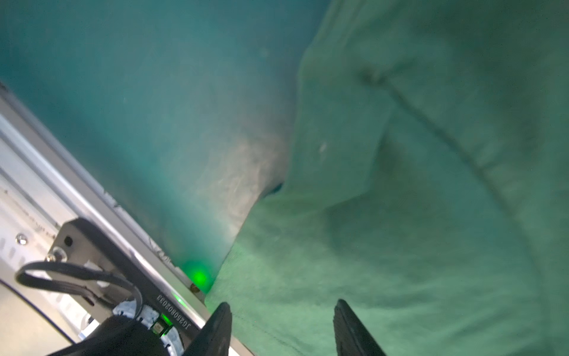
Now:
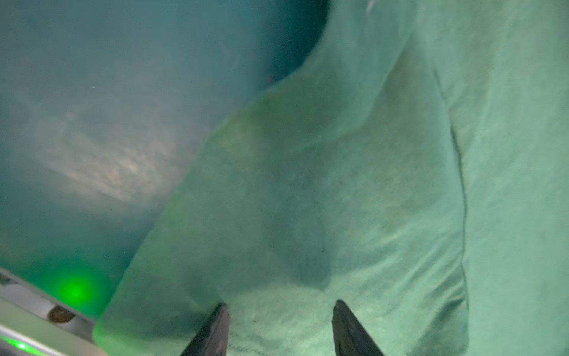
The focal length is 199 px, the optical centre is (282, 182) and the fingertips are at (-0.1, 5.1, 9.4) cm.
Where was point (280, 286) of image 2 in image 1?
[308, 306]
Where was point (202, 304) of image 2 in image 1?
[257, 303]
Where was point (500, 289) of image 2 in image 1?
out of view
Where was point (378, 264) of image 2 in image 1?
[406, 309]
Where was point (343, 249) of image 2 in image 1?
[364, 288]
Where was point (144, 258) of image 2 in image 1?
[225, 269]
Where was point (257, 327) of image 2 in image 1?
[294, 331]
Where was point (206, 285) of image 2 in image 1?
[257, 294]
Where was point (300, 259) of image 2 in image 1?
[323, 289]
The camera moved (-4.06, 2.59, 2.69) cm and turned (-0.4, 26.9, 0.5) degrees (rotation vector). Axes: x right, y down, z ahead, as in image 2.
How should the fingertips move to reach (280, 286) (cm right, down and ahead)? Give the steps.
Same point in image 1: (308, 306)
Lens distortion: small
Corrected for the turn = (308, 306) rotated by (0.4, -26.9, -0.5) degrees = (213, 310)
Shift in x = 213 - 280 = -67 px
Pixels from centre = 213 - 282 = -69 px
Depth = (focal length × move right - pixels from centre × move ahead) / shift = (199 × (-4.06) - (-69) × 2.69) / (-67) = (-807.94 - (-185.61)) / (-67) = -622.33 / (-67) = 9.3 cm
Right of the camera ≈ -0.1 cm
Down from the camera ≈ 4.5 cm
From the fingertips = (right, down, depth) - fingertips = (-0.1, 4.5, 9.3) - (-0.1, 5.1, 9.4) = (0.0, -0.6, -0.1) cm
Between the fingers? yes
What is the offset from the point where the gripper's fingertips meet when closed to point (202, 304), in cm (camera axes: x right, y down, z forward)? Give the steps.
Same point in image 1: (257, 303)
Lens distortion: small
Corrected for the turn = (257, 303) rotated by (0.4, -26.9, -0.5) degrees = (149, 325)
Shift in x = 149 - 202 = -53 px
Pixels from centre = 149 - 282 = -133 px
Depth = (focal length × move right - pixels from centre × move ahead) / shift = (199 × (-4.06) - (-133) × 2.69) / (-53) = (-807.94 - (-357.77)) / (-53) = -450.17 / (-53) = 8.5 cm
Right of the camera ≈ -3.4 cm
Down from the camera ≈ 4.9 cm
From the fingertips = (right, down, depth) - fingertips = (-3.4, 4.9, 8.5) - (-0.1, 5.1, 9.4) = (-3.3, -0.2, -0.9) cm
Between the fingers? maybe
